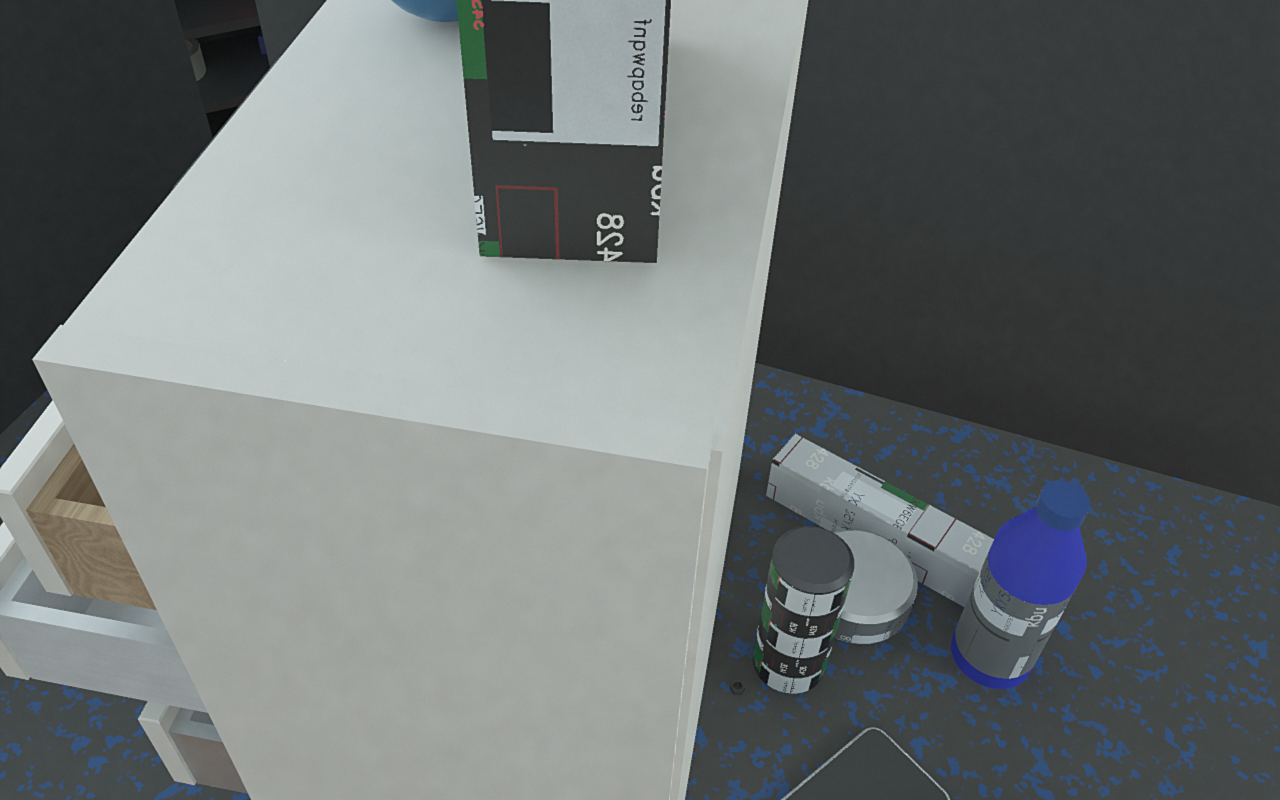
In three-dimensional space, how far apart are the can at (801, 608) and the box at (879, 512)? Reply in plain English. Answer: The distance is about 16.6 cm.
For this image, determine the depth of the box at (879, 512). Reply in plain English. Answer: Looks like 86.2 cm.
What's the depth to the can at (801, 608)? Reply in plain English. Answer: 72.4 cm, roughly.
